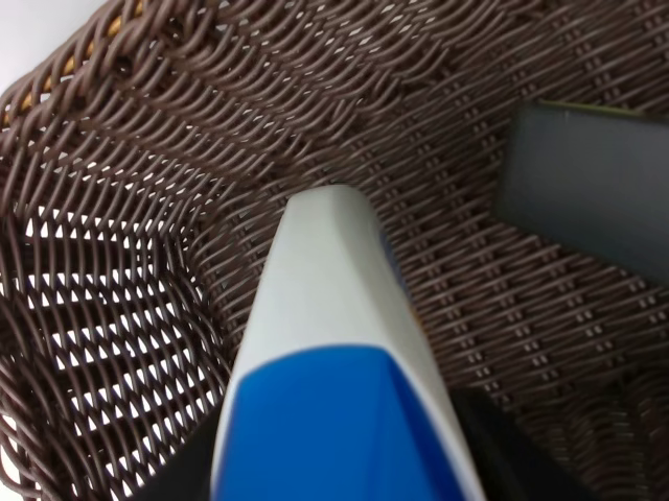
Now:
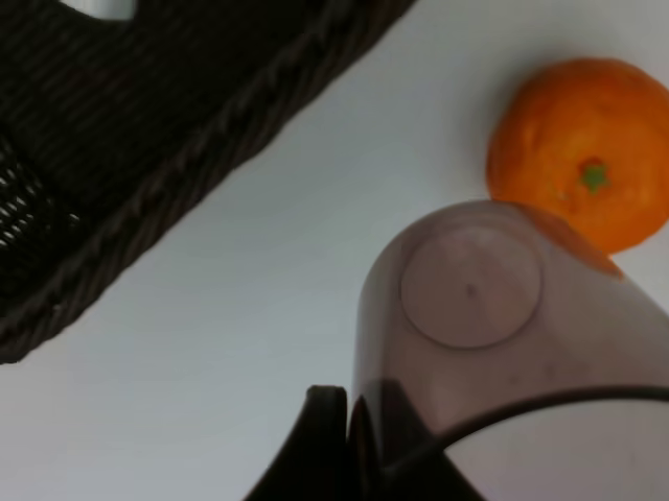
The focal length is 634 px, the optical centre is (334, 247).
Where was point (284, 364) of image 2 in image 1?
out of view
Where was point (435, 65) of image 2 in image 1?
out of view
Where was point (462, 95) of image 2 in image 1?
out of view
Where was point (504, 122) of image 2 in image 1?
out of view
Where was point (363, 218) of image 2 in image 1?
out of view
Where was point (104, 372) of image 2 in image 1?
out of view
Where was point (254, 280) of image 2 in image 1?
out of view
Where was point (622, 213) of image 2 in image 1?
out of view
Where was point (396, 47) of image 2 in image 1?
out of view
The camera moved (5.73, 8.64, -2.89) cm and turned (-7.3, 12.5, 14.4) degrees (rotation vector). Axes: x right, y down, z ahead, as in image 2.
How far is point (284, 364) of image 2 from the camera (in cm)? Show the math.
Same point in image 1: out of view, so can't triangulate
Depth ~ 31.7 cm
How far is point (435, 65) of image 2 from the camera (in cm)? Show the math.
Same point in image 1: out of view, so can't triangulate
Depth ~ 26.6 cm
